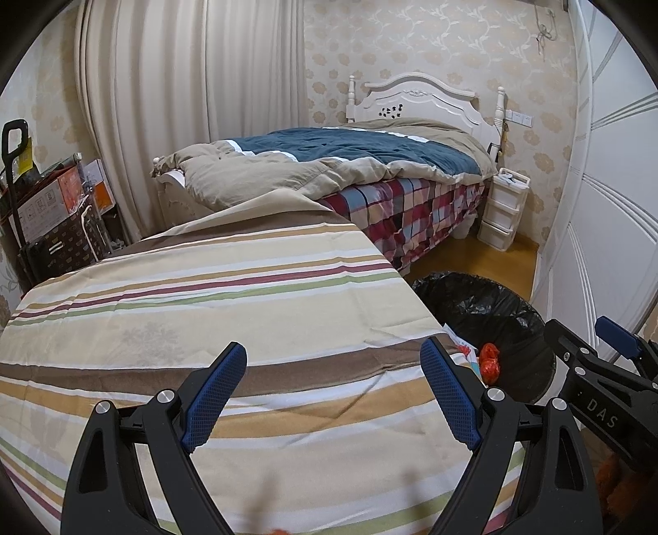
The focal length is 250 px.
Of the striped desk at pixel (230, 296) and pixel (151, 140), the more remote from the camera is pixel (151, 140).
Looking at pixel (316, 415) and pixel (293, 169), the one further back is pixel (293, 169).
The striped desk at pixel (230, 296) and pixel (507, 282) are 158.2 centimeters apart.
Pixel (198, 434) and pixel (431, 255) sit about 159.6 centimeters from each other.
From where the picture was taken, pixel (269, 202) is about 39.1 centimeters away.
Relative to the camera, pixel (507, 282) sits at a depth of 128.6 centimeters.
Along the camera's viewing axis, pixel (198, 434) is 6.1 centimeters out.
